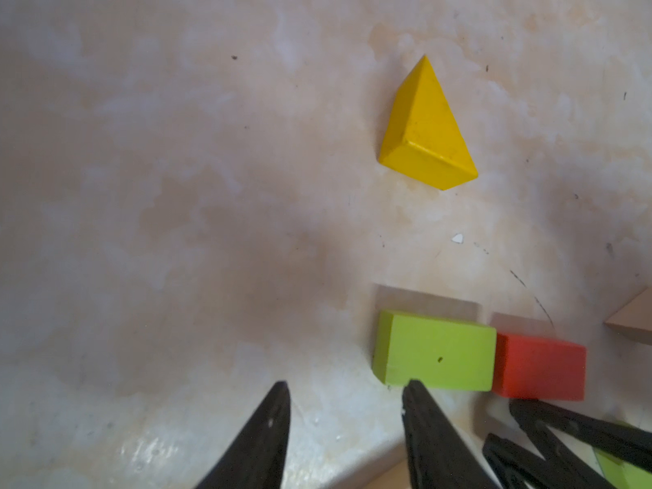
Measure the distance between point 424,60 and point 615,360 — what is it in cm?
22.1

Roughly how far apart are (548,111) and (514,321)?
13.1 cm

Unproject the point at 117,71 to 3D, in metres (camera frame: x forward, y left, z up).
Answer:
(0.119, 0.085, 0.067)

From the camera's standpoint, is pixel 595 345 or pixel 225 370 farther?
pixel 595 345

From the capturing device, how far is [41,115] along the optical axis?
0.369ft

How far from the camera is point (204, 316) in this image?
0.12 metres

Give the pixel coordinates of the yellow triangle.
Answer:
[427,126]

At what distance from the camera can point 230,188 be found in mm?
126

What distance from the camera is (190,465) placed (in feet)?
0.38

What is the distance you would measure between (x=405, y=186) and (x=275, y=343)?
98mm

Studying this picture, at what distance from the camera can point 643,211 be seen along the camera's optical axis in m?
0.19

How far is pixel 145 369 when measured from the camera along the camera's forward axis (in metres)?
0.12

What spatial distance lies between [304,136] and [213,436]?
0.13m

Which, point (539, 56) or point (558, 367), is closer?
point (558, 367)

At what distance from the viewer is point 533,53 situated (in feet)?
0.56

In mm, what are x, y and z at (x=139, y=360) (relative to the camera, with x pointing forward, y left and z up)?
(115, 73, -43)

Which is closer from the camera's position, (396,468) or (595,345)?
(396,468)

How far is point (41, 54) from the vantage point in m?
0.11
